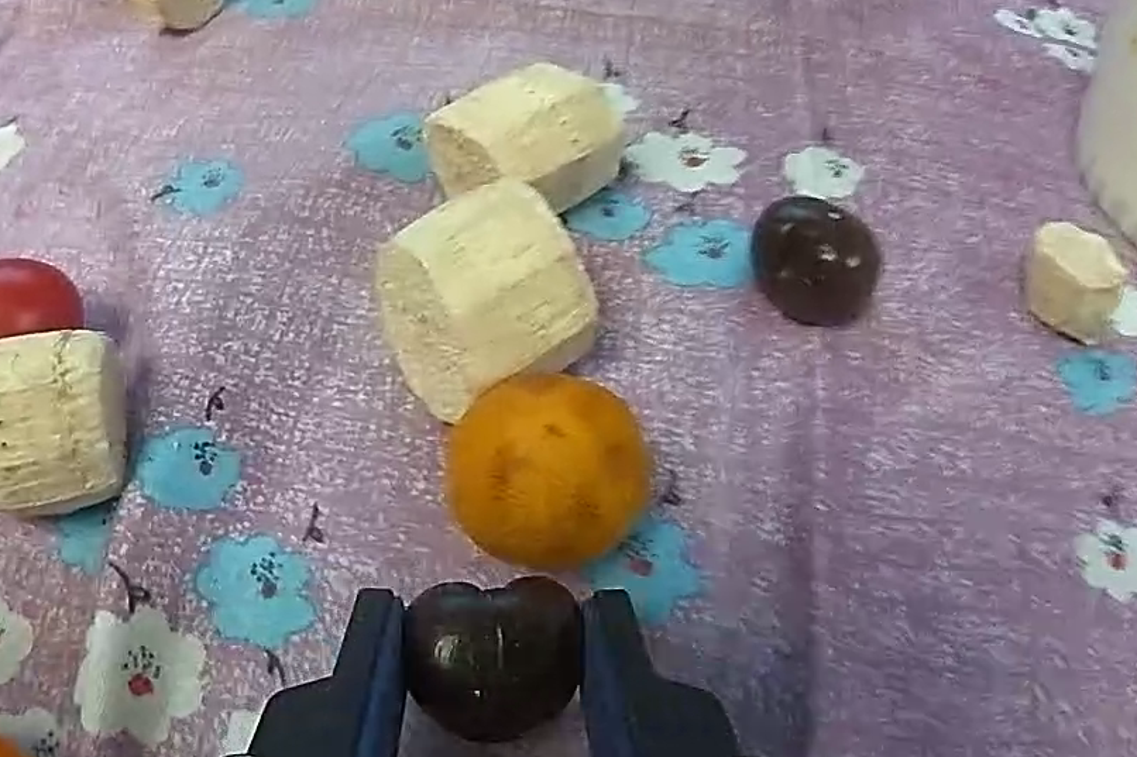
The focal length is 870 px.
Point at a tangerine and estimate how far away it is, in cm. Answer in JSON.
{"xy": [548, 471], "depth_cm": 12.6}
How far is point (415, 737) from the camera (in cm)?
12.7
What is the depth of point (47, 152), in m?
0.213
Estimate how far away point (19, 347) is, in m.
0.136
